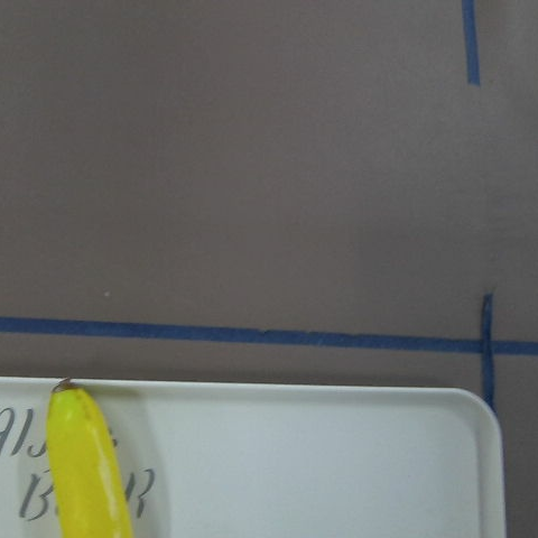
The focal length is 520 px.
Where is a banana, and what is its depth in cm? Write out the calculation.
Pixel: (80, 445)
Edges: (51, 467), (115, 455)
Span in pixels = √((115 - 51)² + (467 - 455)²) = 65 px
Physical span ≈ 3.7 cm
Distance = focal length × physical span / span in pixels = 520 × 3.7 / 65 = 29.6 cm
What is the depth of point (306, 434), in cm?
34.9
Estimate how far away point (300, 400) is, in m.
0.352
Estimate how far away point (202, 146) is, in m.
0.381
